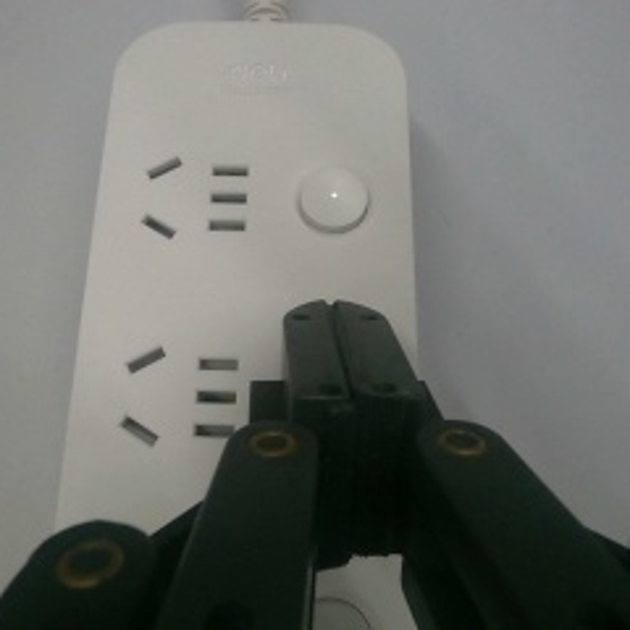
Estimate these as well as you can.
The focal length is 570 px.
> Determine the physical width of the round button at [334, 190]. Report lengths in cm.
It's about 1.4 centimetres across.
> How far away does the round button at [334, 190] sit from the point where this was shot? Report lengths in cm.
About 12.1 centimetres.
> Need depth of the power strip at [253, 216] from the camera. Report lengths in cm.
It's about 12.1 centimetres away.
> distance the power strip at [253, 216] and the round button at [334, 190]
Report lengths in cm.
The distance is about 1.8 centimetres.
